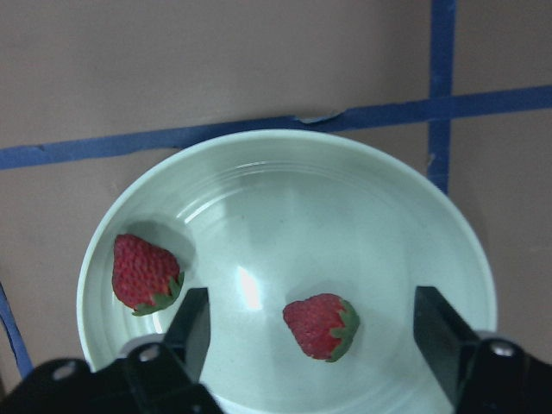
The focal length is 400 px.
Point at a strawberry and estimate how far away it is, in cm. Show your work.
Pixel: (147, 280)
Edge pixels: (145, 314), (149, 243)
Span in pixels = √((149 - 145)² + (314 - 243)²) = 71 px
Physical span ≈ 3.4 cm
Depth = focal length · physical span / span in pixels = 400 · 3.4 / 71 = 19.2 cm
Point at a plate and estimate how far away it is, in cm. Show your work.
Pixel: (272, 219)
Edge pixels: (81, 270), (490, 272)
Span in pixels = √((490 - 81)² + (272 - 270)²) = 409 px
Physical span ≈ 18.3 cm
Depth = focal length · physical span / span in pixels = 400 · 18.3 / 409 = 17.9 cm
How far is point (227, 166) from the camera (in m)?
0.176
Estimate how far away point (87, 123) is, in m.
0.188
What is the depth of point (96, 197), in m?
0.200
